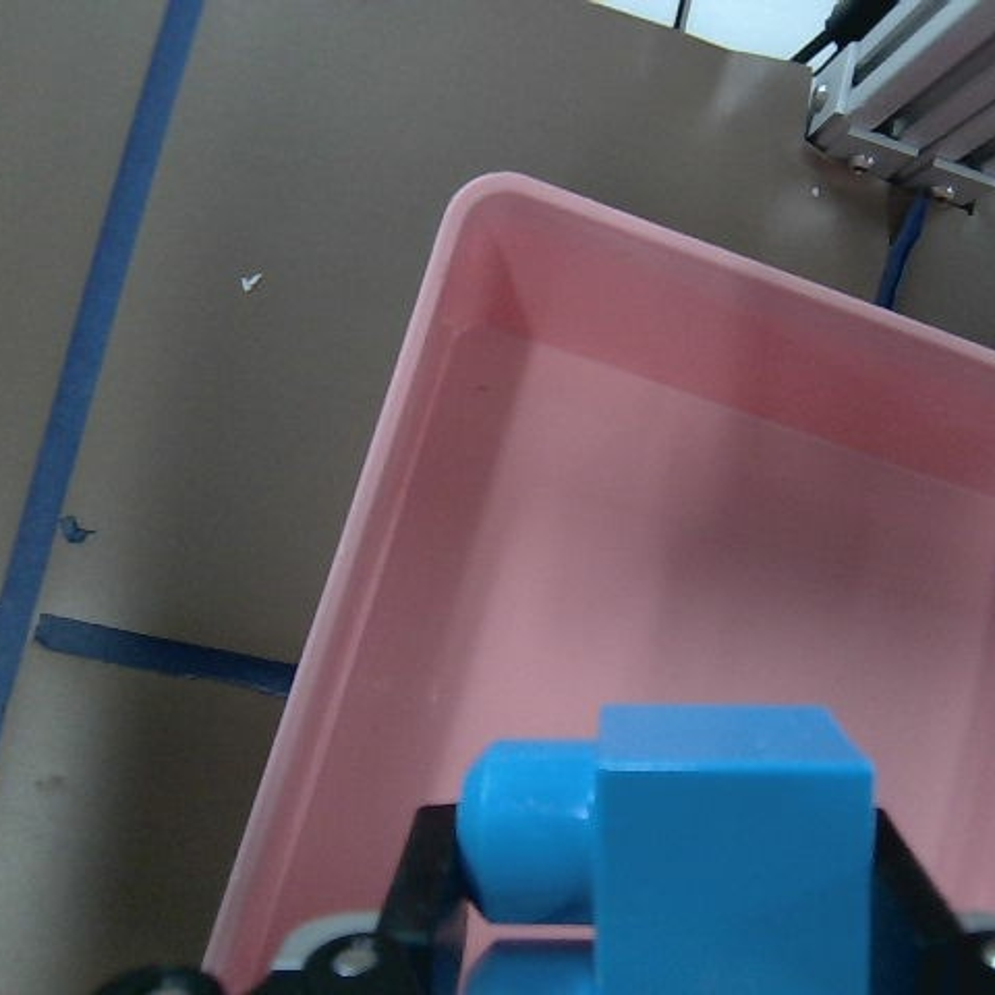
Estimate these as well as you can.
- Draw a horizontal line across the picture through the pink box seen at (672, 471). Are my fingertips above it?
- no
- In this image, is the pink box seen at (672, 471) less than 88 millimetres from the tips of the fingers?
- no
